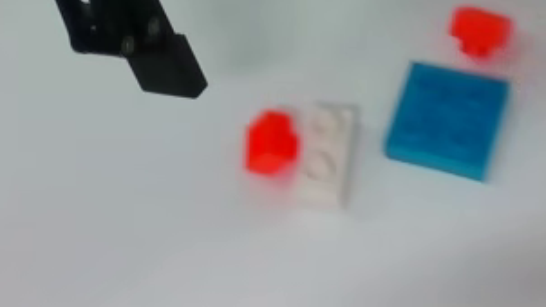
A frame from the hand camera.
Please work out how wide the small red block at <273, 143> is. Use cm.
1.7 centimeters.
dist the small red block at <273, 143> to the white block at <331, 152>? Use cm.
1.9 centimeters.
